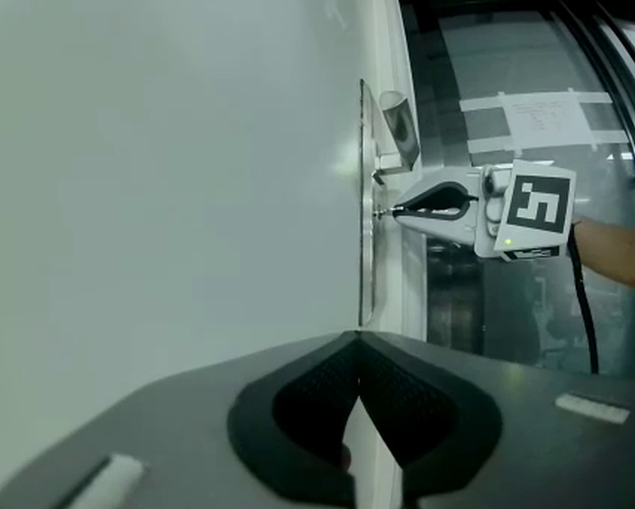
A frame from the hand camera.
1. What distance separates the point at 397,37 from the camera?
36.7 centimeters from the camera.
